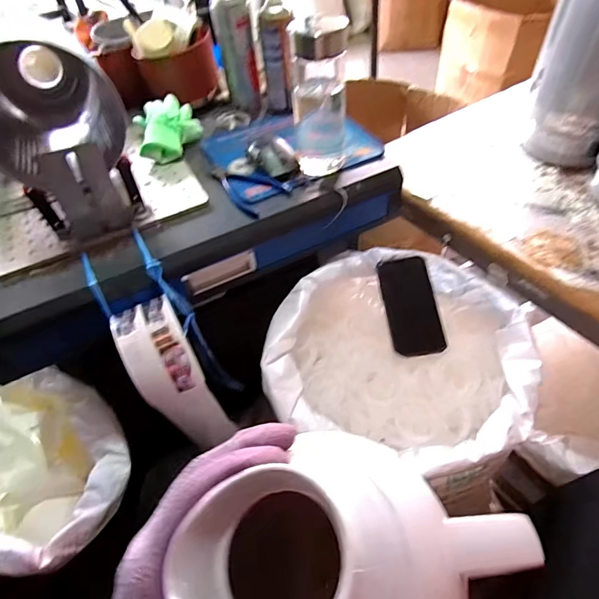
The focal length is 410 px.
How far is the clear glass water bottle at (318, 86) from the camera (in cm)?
59.0
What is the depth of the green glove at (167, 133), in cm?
69.1
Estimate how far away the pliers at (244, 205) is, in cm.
62.5
